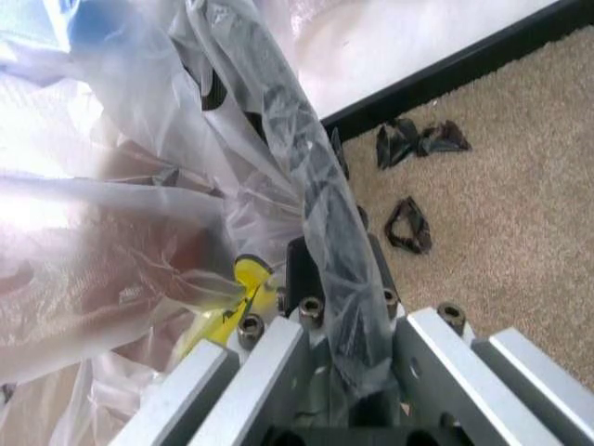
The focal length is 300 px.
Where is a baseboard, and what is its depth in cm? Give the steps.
Location: (435, 74)
Edge pixels: (454, 53), (468, 83)
Size in pixels = sqrt((468 - 454)^2 + (83 - 53)^2) = 33 px
True size: about 4.5 cm
Distance = focal length * true size / size in pixels = 300 * 4.5 / 33 = 40.9 cm
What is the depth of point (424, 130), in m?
0.45
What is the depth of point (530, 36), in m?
0.40
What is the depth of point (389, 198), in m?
0.45
